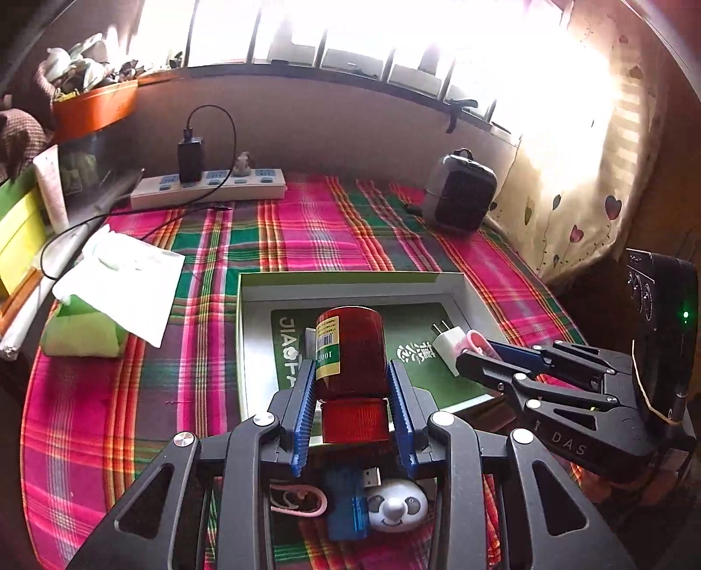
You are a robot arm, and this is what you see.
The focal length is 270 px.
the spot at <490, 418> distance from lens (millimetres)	202
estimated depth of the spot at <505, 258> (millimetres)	453
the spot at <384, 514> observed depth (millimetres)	127
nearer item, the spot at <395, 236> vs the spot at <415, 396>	spot at <415, 396>
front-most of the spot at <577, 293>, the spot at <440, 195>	spot at <440, 195>
